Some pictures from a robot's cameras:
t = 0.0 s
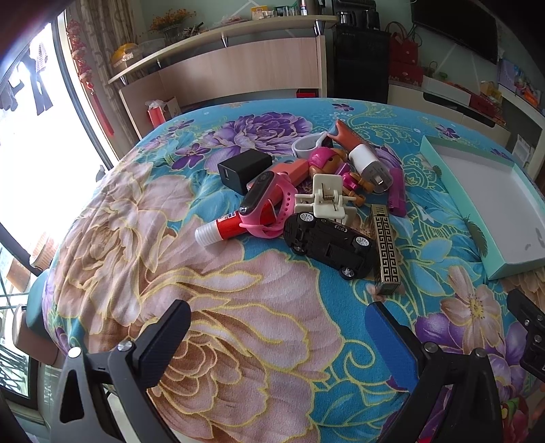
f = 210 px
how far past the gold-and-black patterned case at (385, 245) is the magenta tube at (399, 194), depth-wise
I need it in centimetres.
~4.4 centimetres
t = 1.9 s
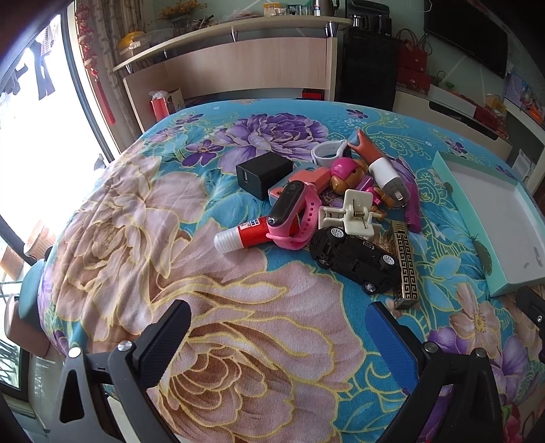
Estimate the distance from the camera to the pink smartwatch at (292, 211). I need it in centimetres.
~15.1 centimetres
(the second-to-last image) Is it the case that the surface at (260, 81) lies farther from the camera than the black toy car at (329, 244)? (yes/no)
yes
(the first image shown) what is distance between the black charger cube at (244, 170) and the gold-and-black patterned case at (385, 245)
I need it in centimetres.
~15.4 centimetres
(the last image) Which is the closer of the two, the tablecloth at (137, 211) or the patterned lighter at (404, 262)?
the patterned lighter
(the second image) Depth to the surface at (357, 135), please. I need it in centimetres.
~21.7 centimetres
